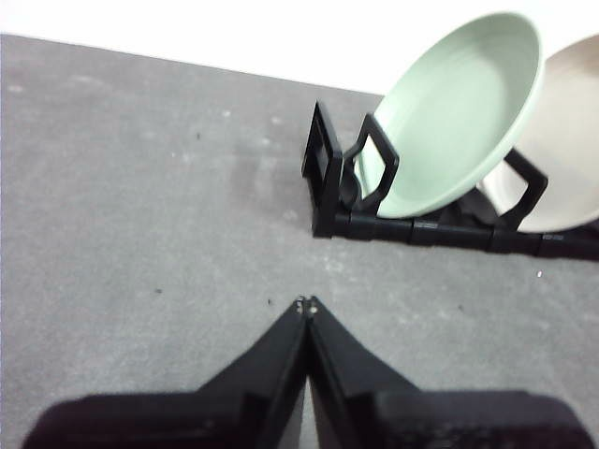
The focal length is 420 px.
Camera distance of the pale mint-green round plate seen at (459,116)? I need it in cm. 37.3 cm
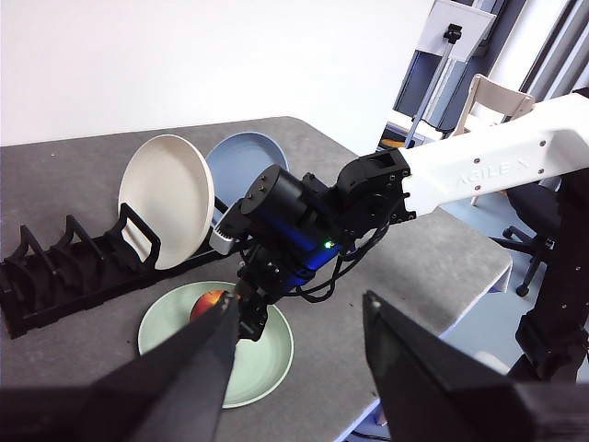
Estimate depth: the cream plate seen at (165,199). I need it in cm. 65.1 cm
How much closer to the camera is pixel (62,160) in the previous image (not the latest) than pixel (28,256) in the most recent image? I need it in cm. 19.9 cm
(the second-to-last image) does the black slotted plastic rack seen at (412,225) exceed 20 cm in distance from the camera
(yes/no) yes
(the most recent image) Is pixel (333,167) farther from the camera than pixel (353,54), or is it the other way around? pixel (353,54)
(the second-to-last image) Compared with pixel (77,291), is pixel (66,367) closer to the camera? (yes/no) yes
